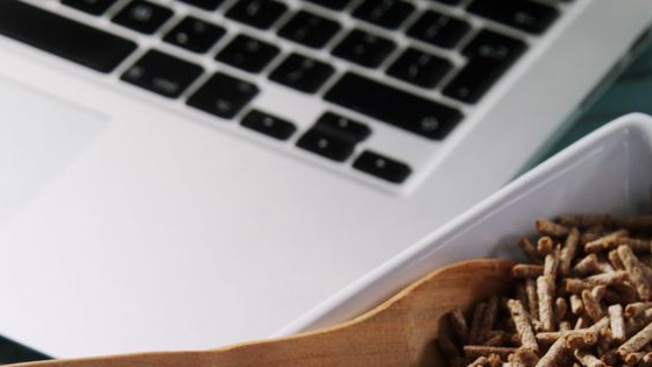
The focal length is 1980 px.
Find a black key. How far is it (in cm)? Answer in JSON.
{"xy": [395, 106], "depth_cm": 60.6}
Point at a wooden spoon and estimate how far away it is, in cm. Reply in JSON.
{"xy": [248, 361], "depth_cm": 48.7}
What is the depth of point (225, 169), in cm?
60.1
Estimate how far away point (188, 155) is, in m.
0.605
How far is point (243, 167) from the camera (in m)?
0.601
